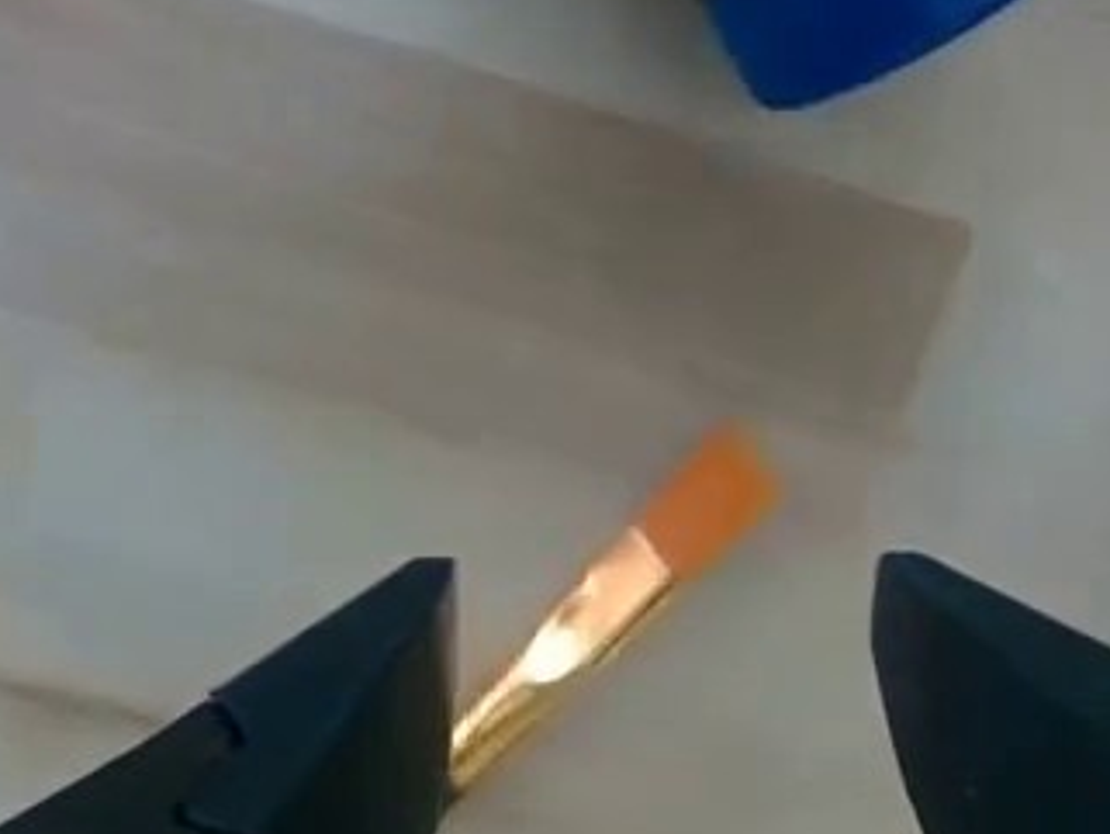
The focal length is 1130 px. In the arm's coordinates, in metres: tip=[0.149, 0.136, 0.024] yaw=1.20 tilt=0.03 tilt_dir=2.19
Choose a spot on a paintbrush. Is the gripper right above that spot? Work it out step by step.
Paintbrush: pixel (599, 610)
Where the gripper would land: (662, 469)
Error right in the image ≈ -0.009 m
Error up in the image ≈ -0.019 m
Image right, in the arm's axes = (cos(yaw), sin(yaw)) = (cos(1.20), sin(1.20)) = (0.362, 0.932)
Image up, in the arm's axes = (-sin(yaw), cos(yaw)) = (-0.932, 0.362)
Move = error right * image right + error up * image up = -0.009 * (0.362, 0.932) + (-0.019) * (-0.932, 0.362) = (0.014, -0.015) m
New position = tip + move = (0.149, 0.136) + (0.014, -0.015) = (0.163, 0.121) m
Length of the move = sqrt(0.014^2 + (-0.015)^2) = 0.021 m
Lined up (within 0.02 m)? 0.021 >= 0.02, so no
